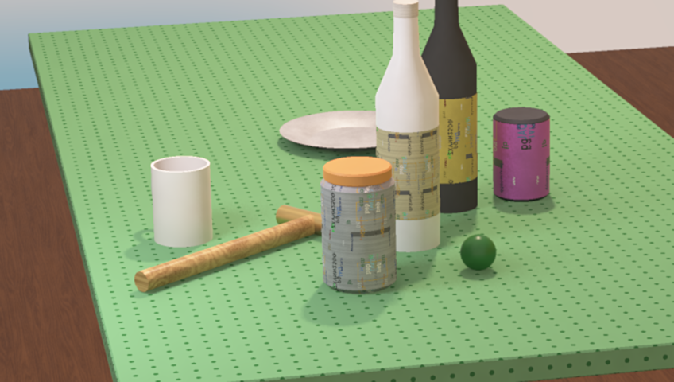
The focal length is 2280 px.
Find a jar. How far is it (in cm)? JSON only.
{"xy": [358, 224], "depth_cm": 259.6}
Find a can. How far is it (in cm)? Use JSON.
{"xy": [521, 154], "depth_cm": 293.6}
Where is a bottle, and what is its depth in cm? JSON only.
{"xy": [410, 134], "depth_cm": 272.7}
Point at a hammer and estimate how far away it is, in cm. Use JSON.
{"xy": [234, 249], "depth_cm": 273.2}
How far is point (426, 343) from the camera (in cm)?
246.4
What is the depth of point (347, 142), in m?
3.245
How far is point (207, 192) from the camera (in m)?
2.810
